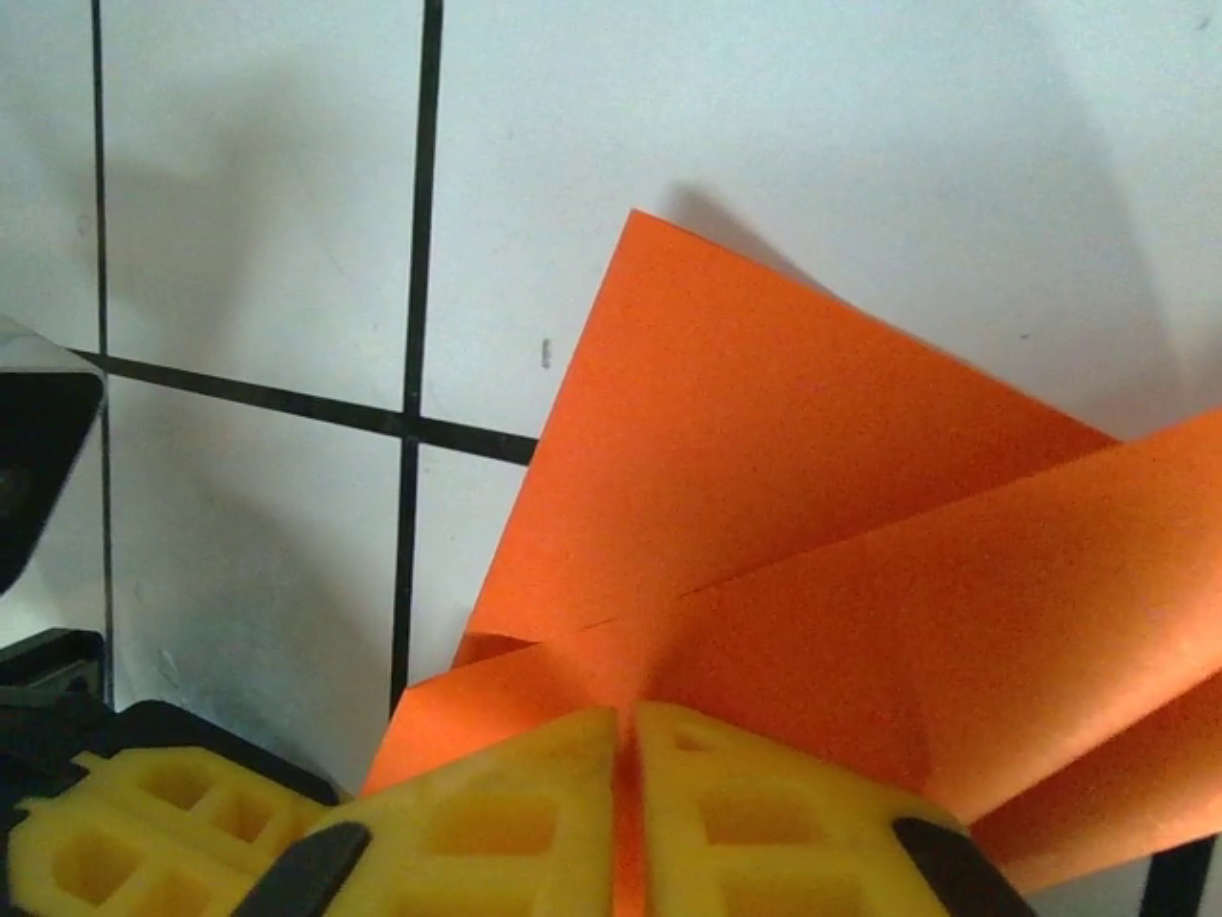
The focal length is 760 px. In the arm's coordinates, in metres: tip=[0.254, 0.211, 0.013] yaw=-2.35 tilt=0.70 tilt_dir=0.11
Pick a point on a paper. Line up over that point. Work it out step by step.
Paper: at (795, 526)
Where the gripper would land: (644, 733)
Error right in the picture ≈ 0.021 m
Error up in the picture ≈ 0.028 m
Picture right, in the arm's axes = (cos(yaw), sin(yaw)) = (cos(-2.35), sin(-2.35)) = (-0.703, -0.711)
Picture up, in the arm's axes = (-sin(yaw), cos(yaw)) = (0.711, -0.703)
Move = error right × picture right + error up × picture up = 0.021 × (-0.703, -0.711) + 0.028 × (0.711, -0.703) = (0.005, -0.035) m
Target = tip + move = (0.254, 0.211) + (0.005, -0.035) = (0.259, 0.176) m
Distance to move = √(0.005² + (-0.035)²) = 0.035 m
Lined up to begin with (within 0.02 m)? 0.035 ≥ 0.02, so no
